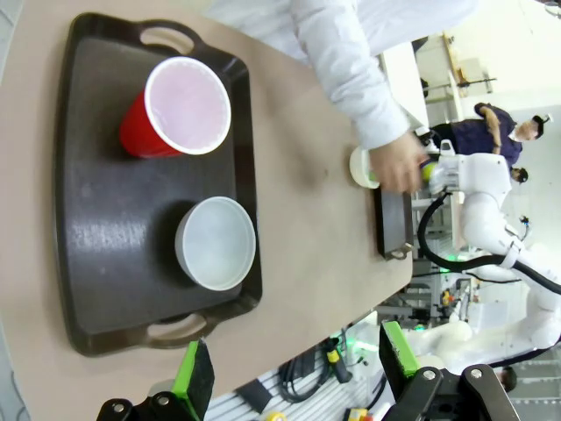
Does pixel column 16, row 176 or pixel column 219, row 32 sit farther from the camera?
=> pixel column 219, row 32
Please estimate how far pixel column 138, row 48 lies from pixel column 219, row 32. Answer in cm. Roughly is fine.
=> 17 cm
Find out if pixel column 138, row 48 is farther than 60 cm from the camera
=> no
closer to camera: pixel column 441, row 76 or pixel column 22, row 209?
=> pixel column 22, row 209
Estimate the distance between the camera and pixel column 62, row 36. Answer in cm. Roughly is fine.
=> 27 cm
